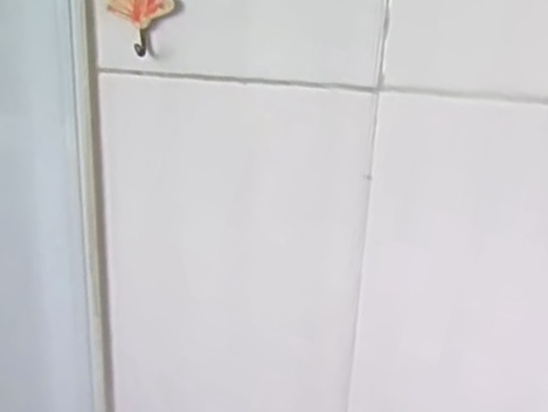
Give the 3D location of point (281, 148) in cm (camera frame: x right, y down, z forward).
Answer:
(0.5, -4.7, 62.9)

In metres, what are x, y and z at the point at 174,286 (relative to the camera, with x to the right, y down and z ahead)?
(-0.091, 0.073, 0.698)

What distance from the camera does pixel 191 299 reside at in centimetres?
70.2

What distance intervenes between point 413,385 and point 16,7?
1.512 ft

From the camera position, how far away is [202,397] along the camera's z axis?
2.454ft

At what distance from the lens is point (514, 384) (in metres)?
0.68

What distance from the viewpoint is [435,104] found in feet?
1.92

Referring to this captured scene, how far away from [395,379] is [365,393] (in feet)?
0.10

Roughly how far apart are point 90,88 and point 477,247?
33.5 cm

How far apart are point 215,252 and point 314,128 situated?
153mm

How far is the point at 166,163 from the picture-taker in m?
0.64

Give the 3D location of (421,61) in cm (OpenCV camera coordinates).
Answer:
(10.7, -10.6, 57.3)

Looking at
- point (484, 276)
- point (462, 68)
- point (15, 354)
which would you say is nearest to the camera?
point (462, 68)

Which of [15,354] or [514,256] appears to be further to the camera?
[15,354]

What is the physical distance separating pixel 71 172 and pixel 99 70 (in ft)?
0.33

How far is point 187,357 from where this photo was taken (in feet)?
2.40

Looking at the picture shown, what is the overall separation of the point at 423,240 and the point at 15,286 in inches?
15.98

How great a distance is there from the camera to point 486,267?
0.64 meters

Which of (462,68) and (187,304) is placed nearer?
(462,68)

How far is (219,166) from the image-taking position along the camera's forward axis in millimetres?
649

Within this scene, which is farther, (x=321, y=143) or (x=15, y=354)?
(x=15, y=354)

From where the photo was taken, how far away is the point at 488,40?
1.869 ft

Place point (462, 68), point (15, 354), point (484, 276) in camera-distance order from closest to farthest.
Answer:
point (462, 68), point (484, 276), point (15, 354)
